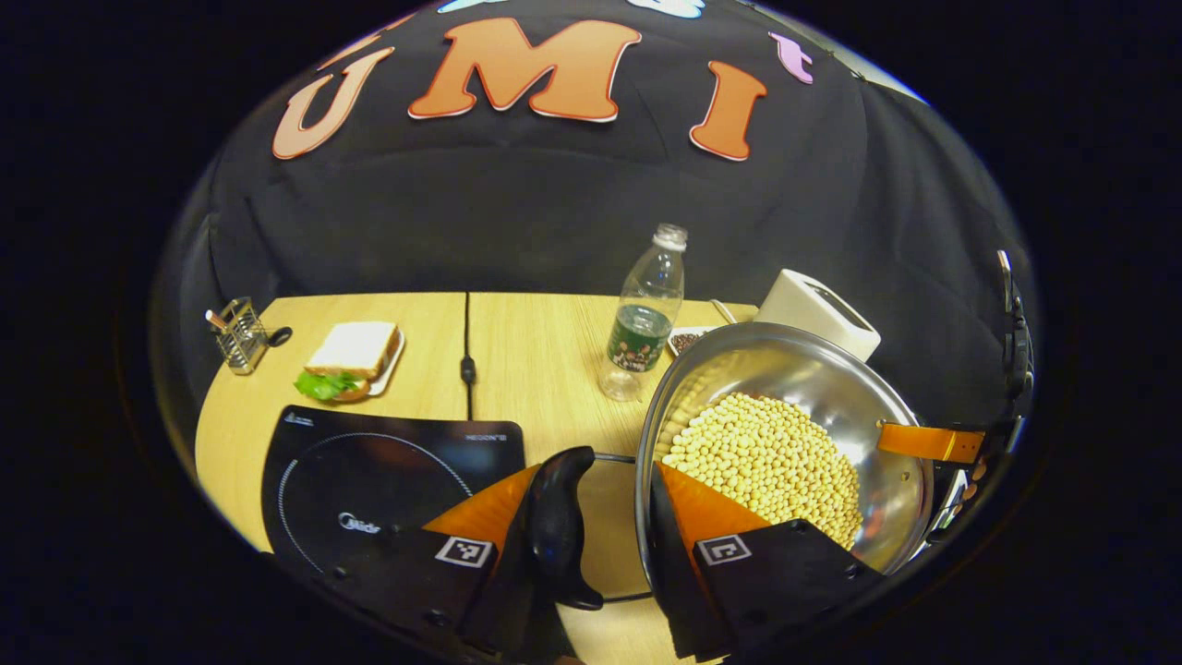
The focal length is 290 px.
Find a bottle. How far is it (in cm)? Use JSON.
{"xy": [654, 284], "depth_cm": 22.9}
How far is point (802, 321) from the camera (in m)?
0.363
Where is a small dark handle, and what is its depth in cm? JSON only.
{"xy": [556, 515], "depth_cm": 9.0}
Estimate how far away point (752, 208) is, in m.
0.518
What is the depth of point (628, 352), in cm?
27.3
